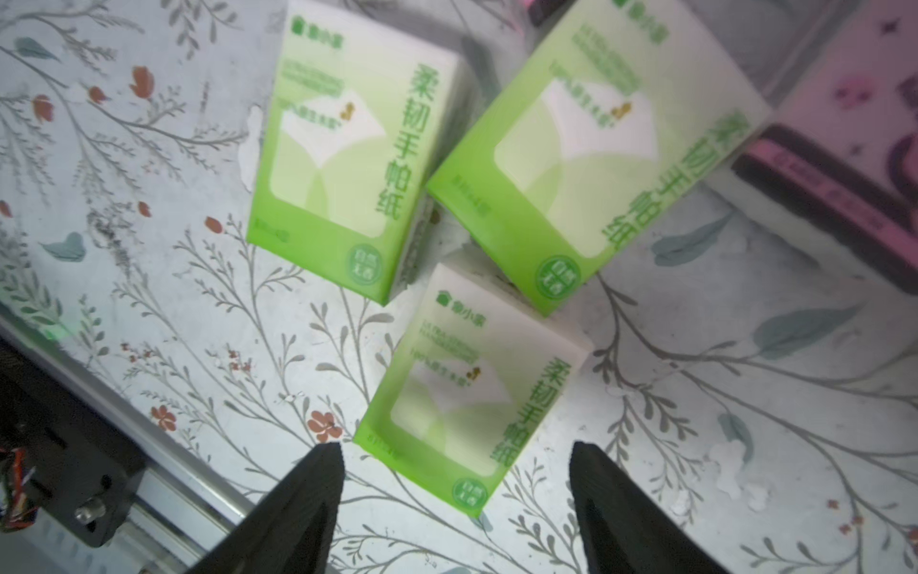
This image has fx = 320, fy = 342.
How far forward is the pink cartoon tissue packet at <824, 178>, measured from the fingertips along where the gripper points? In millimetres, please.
17 millimetres.
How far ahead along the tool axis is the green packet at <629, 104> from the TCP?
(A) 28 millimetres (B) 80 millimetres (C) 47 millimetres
A
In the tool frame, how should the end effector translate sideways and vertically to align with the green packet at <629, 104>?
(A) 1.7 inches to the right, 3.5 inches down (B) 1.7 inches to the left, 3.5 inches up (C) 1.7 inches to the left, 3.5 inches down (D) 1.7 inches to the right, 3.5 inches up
D
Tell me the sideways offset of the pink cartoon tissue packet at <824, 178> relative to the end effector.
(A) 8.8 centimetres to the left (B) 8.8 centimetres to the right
B
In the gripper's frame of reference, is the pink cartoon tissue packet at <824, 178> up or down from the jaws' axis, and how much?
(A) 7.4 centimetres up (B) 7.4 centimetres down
A
